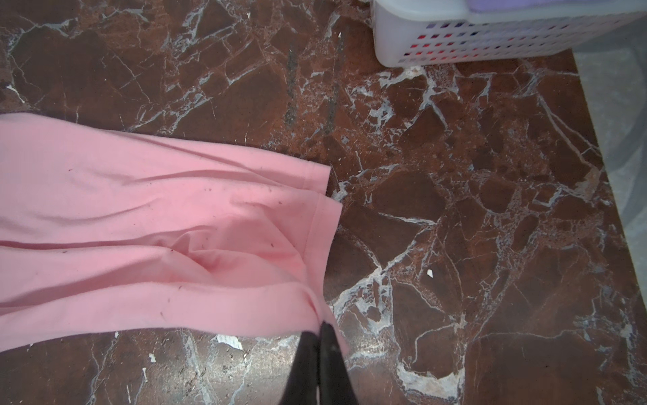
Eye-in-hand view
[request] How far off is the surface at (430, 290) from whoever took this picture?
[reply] 22.1 cm
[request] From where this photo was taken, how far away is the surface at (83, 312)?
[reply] 20.5 cm
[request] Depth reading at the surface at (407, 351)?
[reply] 21.5 cm
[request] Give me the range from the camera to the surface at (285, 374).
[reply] 21.3 cm
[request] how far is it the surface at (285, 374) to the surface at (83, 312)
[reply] 19.1 cm
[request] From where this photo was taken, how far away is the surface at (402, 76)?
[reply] 24.3 cm
